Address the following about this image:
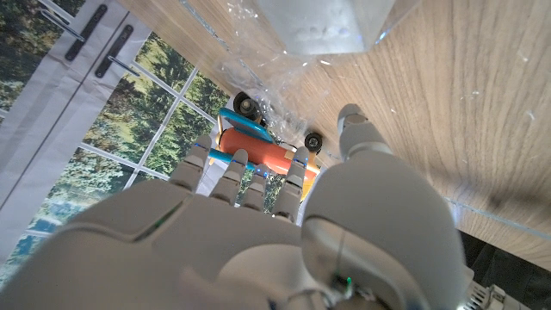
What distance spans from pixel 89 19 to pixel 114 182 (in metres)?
0.322

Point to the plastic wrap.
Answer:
[257, 82]

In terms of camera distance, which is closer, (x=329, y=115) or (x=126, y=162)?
(x=329, y=115)

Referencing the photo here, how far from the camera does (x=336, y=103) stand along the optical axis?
0.868 feet

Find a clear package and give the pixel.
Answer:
[327,24]

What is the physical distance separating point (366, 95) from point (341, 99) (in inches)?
1.59

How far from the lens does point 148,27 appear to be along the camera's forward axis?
16.75 inches

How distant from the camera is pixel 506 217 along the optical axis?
11.03 inches

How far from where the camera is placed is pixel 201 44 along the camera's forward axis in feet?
1.129

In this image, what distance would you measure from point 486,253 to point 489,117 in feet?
3.612

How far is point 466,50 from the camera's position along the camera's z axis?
118mm

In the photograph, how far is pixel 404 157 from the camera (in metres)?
0.292

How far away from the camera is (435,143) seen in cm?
21.9

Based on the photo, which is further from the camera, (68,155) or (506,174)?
(68,155)

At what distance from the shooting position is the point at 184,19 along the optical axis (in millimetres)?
297

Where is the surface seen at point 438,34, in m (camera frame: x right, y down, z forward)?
(0.098, -0.072, 0.118)

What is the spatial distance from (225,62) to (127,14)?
259 mm

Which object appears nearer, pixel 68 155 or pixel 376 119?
pixel 376 119

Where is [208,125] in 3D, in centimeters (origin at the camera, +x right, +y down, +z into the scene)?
(-21.2, -10.2, 57.7)
